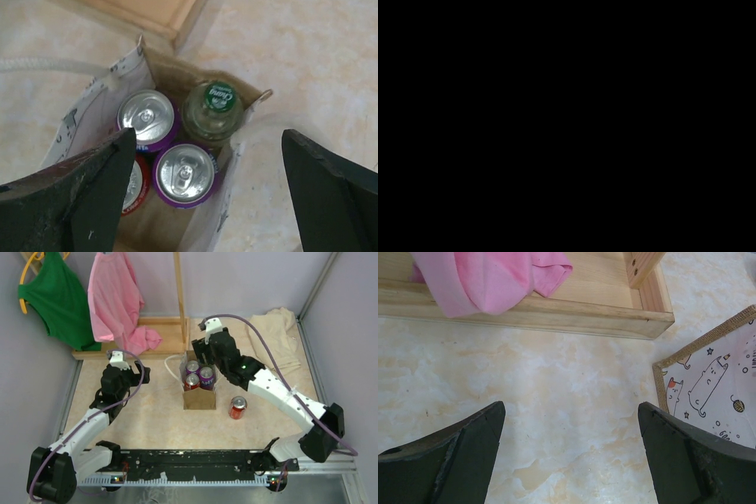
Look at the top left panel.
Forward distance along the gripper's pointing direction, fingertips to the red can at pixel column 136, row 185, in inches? 1.0
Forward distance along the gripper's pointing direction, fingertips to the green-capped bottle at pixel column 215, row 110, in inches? 2.4
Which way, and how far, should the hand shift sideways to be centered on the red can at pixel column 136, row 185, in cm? left: 6.9
